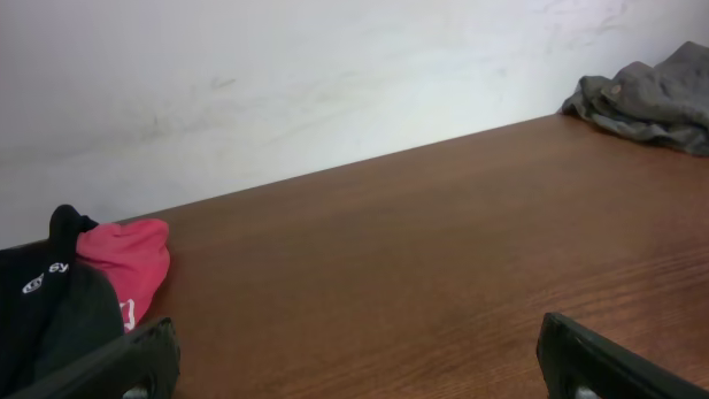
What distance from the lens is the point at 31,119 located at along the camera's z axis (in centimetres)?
51.5

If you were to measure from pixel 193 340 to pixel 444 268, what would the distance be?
0.815 feet

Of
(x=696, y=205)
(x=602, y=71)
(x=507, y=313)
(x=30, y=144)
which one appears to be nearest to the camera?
(x=507, y=313)

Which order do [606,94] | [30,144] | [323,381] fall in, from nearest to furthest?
[323,381] → [30,144] → [606,94]

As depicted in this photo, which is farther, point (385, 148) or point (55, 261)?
point (385, 148)

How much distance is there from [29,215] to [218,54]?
0.383 m

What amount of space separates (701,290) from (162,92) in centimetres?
64.6

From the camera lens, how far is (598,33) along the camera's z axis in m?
0.639

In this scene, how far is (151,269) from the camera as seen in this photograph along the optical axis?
411 millimetres

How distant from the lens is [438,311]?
32.7cm

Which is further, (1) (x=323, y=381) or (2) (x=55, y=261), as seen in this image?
(2) (x=55, y=261)

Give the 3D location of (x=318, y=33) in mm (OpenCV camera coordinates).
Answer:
(-51, -240, 543)

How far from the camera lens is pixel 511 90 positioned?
649 mm

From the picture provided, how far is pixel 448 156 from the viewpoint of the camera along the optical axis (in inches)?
23.68

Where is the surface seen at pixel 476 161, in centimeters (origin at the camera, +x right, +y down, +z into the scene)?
(18.8, -5.8, 57.2)

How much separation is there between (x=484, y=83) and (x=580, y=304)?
43.6 cm

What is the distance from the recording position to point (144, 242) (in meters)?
0.453

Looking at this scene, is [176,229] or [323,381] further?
[176,229]

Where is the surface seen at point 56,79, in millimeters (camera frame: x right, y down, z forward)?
(-396, -159, 500)

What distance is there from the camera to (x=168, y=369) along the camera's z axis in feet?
0.301

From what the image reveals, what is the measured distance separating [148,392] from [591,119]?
0.729 meters

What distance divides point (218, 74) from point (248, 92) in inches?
1.85

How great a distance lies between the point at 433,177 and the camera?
0.550 meters
